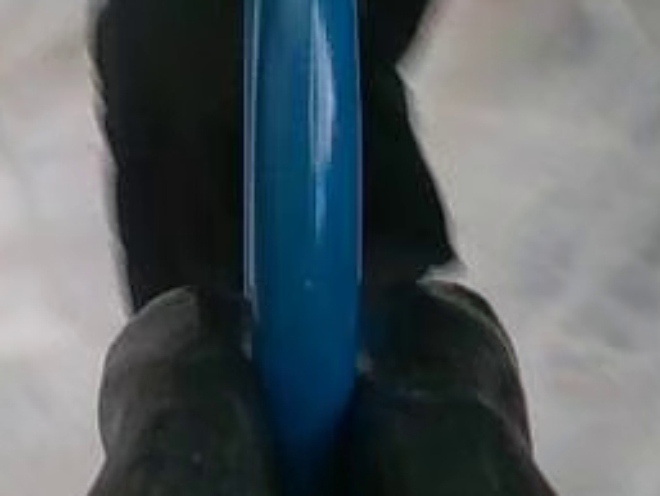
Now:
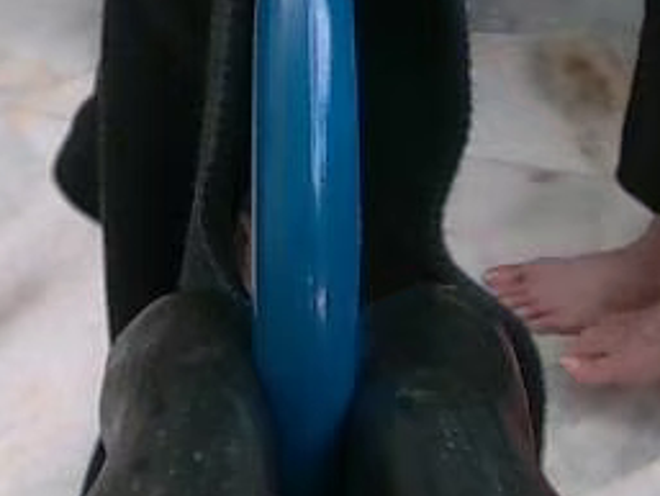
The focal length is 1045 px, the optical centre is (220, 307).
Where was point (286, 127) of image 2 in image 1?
moved
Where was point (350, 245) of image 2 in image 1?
on the gripper
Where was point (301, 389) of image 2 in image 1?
on the gripper
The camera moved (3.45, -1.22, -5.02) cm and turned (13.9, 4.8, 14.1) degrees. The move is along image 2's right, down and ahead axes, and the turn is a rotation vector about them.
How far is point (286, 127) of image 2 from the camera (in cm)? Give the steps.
In image 1: it moved, so can't triangulate
Depth ~ 8.2 cm
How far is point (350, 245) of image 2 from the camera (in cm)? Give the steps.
In image 1: it moves with the camera, so can't triangulate
Depth ~ 8.2 cm
